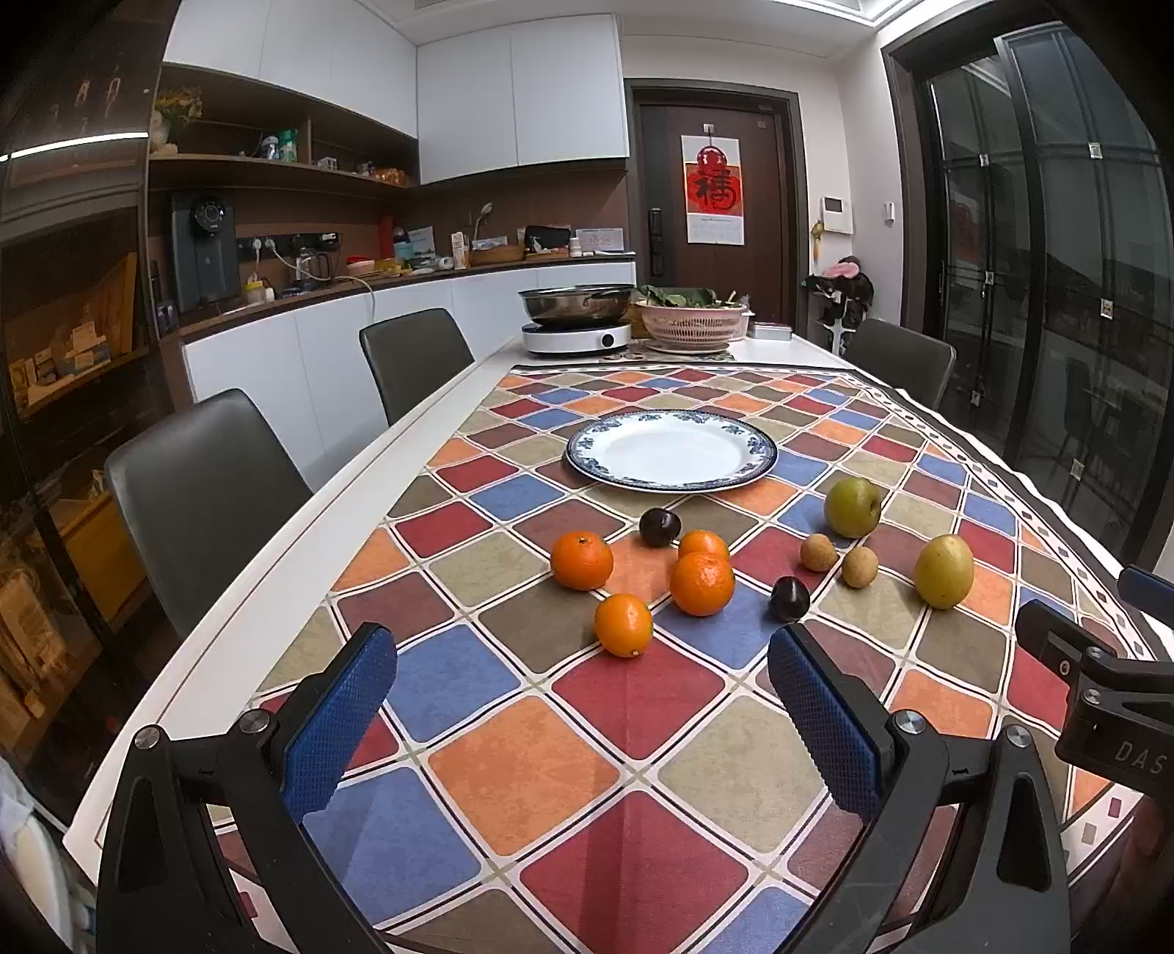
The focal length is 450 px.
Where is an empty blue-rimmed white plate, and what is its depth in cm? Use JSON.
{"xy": [672, 483], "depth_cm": 40.4}
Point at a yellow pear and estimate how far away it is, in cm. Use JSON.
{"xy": [943, 571], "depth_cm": 21.9}
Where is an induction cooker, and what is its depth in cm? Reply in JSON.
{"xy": [577, 318], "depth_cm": 90.1}
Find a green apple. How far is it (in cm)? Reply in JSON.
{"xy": [852, 507], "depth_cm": 29.5}
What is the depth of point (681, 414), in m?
0.542
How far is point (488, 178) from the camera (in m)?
1.769
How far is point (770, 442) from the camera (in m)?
0.446
